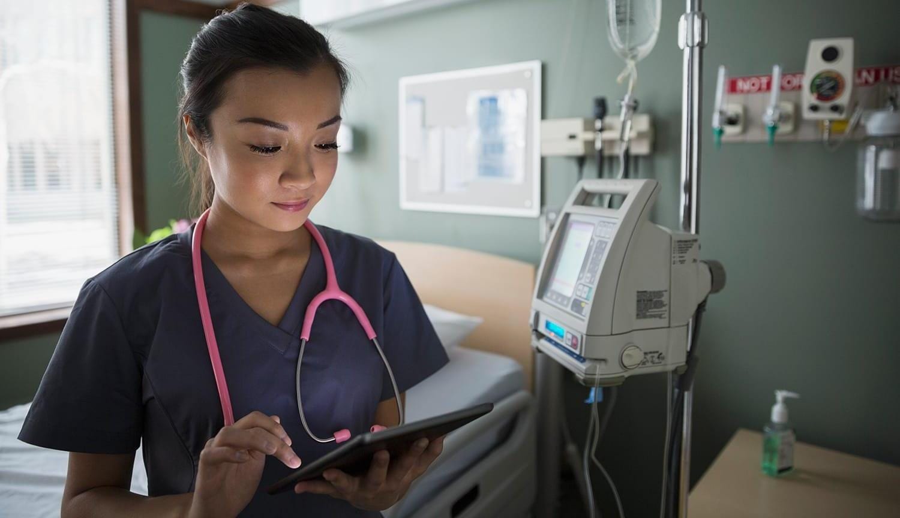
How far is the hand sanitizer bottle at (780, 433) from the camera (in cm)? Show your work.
Endpoints: (783, 389), (776, 476)
Real size ~ 20.2 cm
Size in the image = sqrt((783 - 776)**2 + (476 - 389)**2) = 87 px
Focal length ~ 630 px
Depth = focal length * real size / size in the image = 630 * 20.2 / 87 = 146.3 cm
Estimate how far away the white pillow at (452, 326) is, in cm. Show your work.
Endpoints: (423, 307), (481, 322)
Real size ~ 19.0 cm
Size in the image = sqrt((481 - 423)**2 + (322 - 307)**2) = 60 px
Depth = focal length * real size / size in the image = 630 * 19.0 / 60 = 199.5 cm
